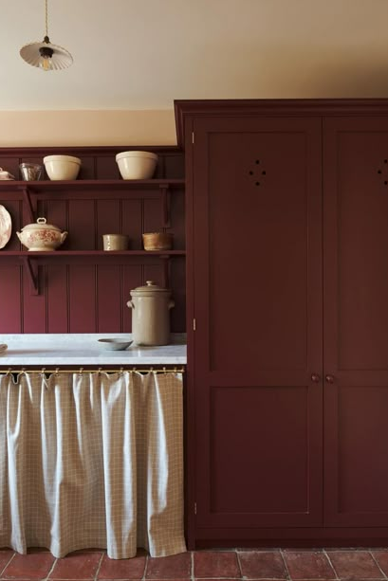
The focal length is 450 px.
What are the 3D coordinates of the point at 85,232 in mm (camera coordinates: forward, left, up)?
(2888, 693, 370)

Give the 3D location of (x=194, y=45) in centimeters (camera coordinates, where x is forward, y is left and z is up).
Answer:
(226, 0, 122)

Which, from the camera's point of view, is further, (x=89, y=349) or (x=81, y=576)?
(x=89, y=349)

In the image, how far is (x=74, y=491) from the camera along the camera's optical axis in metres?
2.21

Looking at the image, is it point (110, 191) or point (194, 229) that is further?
point (110, 191)

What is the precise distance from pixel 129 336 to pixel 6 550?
1278 millimetres

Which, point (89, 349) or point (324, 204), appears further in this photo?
point (89, 349)

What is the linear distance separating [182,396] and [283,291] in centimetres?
72

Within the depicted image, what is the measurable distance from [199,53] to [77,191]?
111 centimetres

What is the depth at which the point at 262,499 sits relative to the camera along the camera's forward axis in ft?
7.37

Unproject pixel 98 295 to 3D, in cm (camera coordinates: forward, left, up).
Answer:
(288, 61, -3)

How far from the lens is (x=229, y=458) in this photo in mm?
2241

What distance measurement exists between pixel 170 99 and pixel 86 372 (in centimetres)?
176

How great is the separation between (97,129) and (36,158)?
0.43 metres

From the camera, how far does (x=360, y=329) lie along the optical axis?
7.36ft

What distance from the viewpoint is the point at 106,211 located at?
9.46ft

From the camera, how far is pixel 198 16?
203 centimetres

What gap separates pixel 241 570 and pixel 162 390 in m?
0.89

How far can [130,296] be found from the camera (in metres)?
2.87

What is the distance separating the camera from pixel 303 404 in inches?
88.1

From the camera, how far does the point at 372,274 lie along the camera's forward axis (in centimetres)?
224
